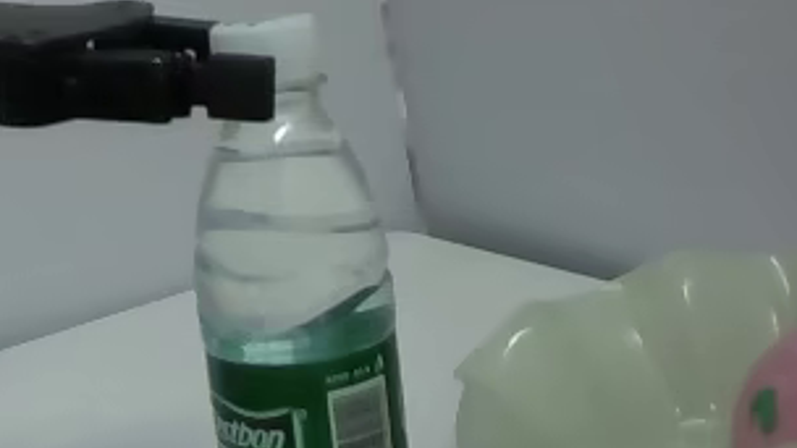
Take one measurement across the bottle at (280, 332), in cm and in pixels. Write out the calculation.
Physical size ≈ 5.9 cm
Endpoints: (205, 342), (395, 319)
Apparent size = √((395 - 205)² + (342 - 319)²) = 191 px
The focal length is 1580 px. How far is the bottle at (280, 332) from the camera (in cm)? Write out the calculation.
Distance from the camera = focal length × physical size / apparent size = 1580 × 5.9 / 191 = 48.8 cm
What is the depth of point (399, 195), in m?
1.01
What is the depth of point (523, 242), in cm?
90.6
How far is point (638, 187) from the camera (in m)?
0.79
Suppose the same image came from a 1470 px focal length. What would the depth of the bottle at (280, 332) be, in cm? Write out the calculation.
Distance from the camera = focal length × physical size / apparent size = 1470 × 5.9 / 191 = 45.4 cm
